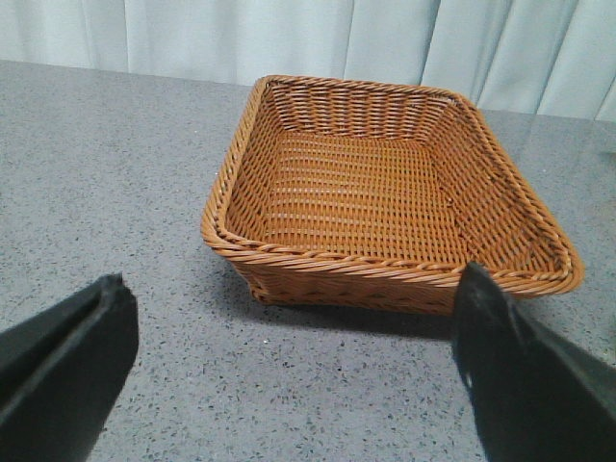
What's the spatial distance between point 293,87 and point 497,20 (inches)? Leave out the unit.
12.7
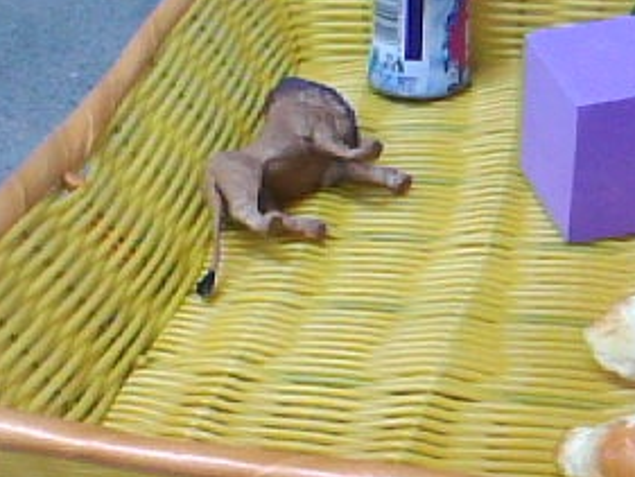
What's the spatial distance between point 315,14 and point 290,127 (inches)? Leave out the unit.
4.9
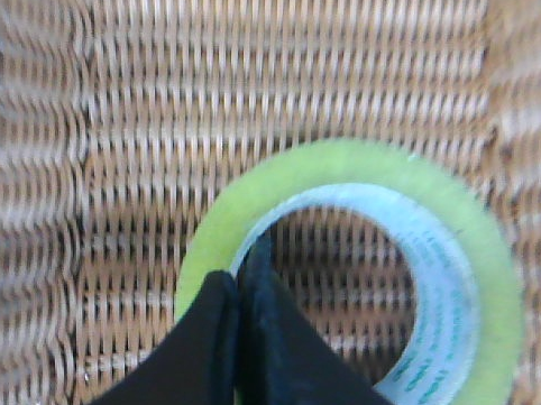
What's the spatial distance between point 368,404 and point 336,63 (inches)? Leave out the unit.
7.4
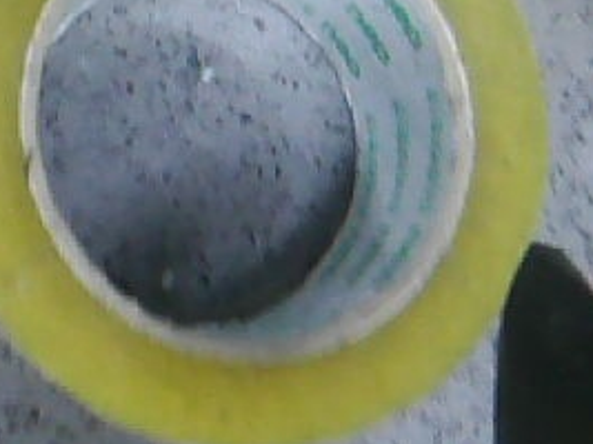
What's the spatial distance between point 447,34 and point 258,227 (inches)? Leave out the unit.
2.4
